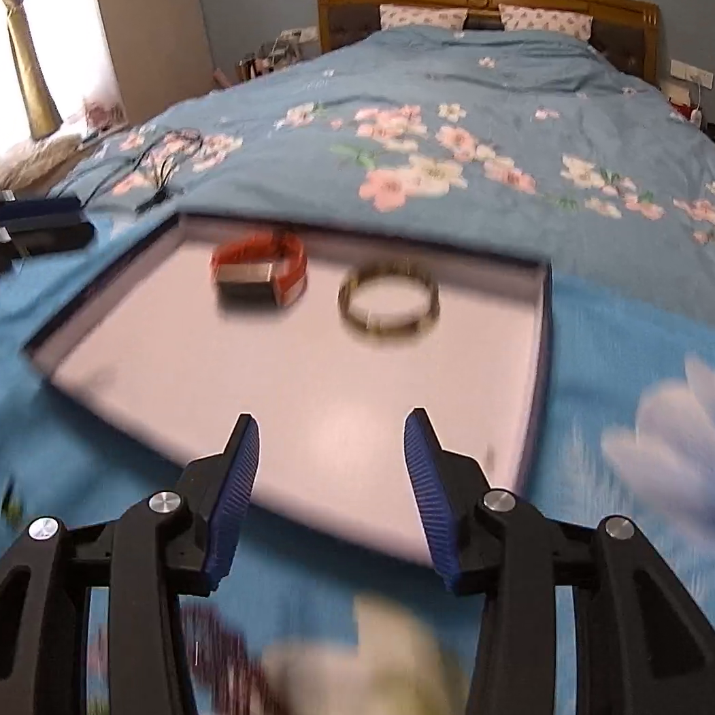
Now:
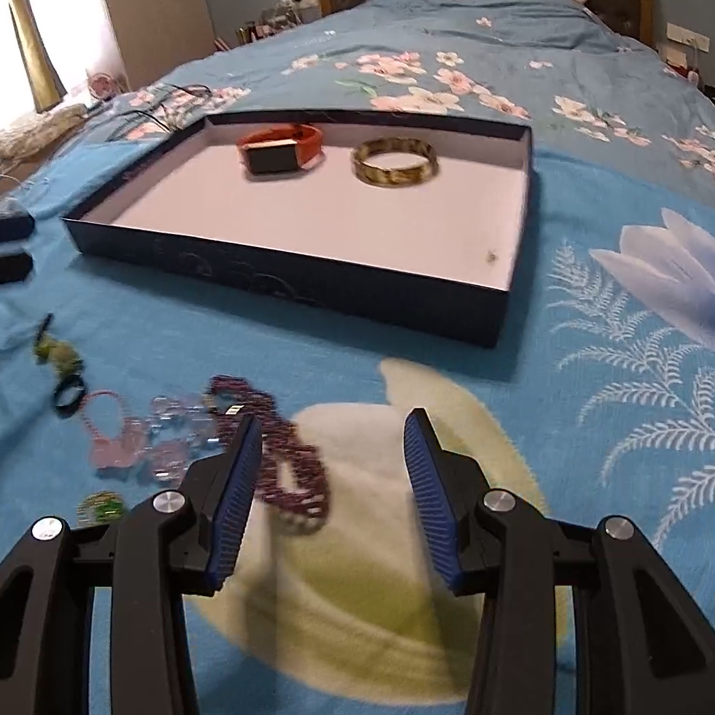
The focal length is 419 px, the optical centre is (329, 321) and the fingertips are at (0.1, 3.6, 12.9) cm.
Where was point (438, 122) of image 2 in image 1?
[442, 249]
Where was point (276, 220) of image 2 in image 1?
[246, 391]
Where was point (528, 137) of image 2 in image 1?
[546, 274]
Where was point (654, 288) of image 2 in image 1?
[664, 486]
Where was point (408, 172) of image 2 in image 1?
[401, 329]
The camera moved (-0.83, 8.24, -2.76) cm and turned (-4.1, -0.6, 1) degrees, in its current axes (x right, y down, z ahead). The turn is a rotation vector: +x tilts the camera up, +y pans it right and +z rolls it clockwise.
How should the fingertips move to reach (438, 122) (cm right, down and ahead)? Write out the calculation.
In image 1: (442, 249)
Lens distortion: too large to triangulate
Depth ≈ 27.9 cm
Right of the camera ≈ 8.1 cm
Down from the camera ≈ -14.9 cm
From the fingertips = (right, down, depth) - fingertips = (8.1, -14.9, 27.9) - (0.1, 3.6, 12.9) = (8.0, -18.5, 15.0) cm
If I closed now, would that point be between the fingertips? no
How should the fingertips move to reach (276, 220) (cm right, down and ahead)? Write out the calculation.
In image 1: (246, 391)
Lens distortion: small
With the camera's turn undone = (246, 391) rotated by (4.1, 0.6, -1) degrees = (252, 362)
Disparity in y = 362 - 220 = 142 px
Pixels from centre = 362 - 321 = 41 px
Depth = (focal length · move down - pixels from centre · move ahead) / disparity = (419 · 8.24 - 41 · (-2.76)) / 142 = (3452.56 - (-113.16)) / 142 = 3565.72 / 142 = 25.1 cm
Right of the camera ≈ -3.2 cm
Down from the camera ≈ -6.2 cm
From the fingertips = (right, down, depth) - fingertips = (-3.2, -6.2, 25.1) - (0.1, 3.6, 12.9) = (-3.3, -9.8, 12.2) cm
If I closed now, would that point be between the fingertips? no
